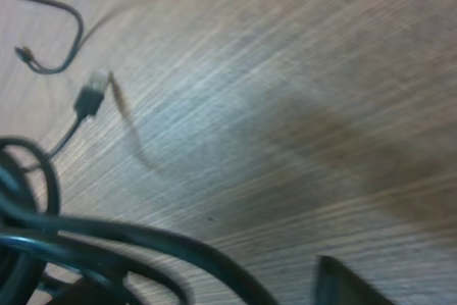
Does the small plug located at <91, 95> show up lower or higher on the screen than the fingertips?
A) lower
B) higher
B
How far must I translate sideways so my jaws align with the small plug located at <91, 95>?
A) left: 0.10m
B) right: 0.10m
A
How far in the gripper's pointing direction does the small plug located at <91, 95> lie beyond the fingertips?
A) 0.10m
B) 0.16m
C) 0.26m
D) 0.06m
B
